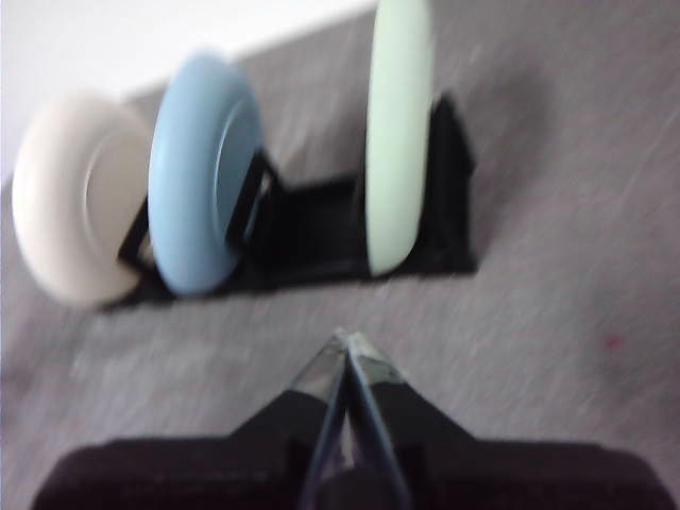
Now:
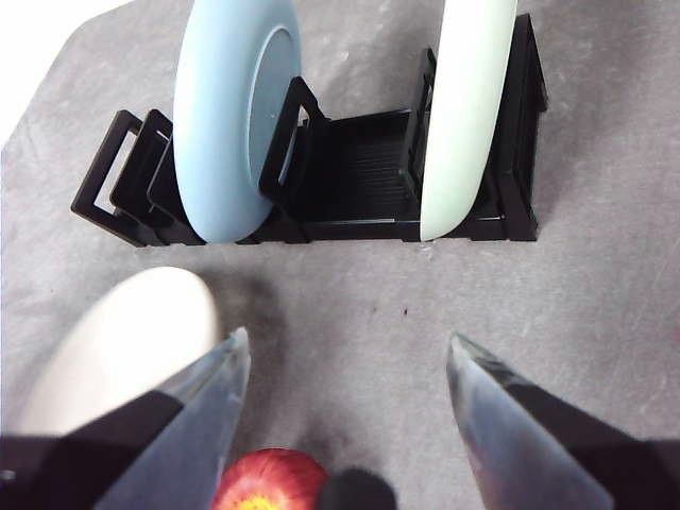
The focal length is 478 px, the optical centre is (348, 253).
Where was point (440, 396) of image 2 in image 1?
hidden
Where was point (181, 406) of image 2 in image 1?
on the gripper
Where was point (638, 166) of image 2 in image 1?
[553, 208]
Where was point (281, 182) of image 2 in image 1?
[246, 237]
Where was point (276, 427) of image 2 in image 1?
hidden
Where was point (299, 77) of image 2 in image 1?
[261, 145]
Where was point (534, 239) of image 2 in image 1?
[475, 273]
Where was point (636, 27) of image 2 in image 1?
[542, 103]
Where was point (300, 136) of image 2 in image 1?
[263, 199]
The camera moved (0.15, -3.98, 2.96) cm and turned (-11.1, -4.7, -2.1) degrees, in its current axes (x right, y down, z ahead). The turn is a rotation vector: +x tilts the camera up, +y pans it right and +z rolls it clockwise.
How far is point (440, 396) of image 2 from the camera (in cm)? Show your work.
Same point in image 1: hidden, so can't triangulate
Depth ≈ 29.8 cm
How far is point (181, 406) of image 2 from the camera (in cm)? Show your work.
Same point in image 1: it moves with the camera, so can't triangulate
Depth ≈ 8.8 cm
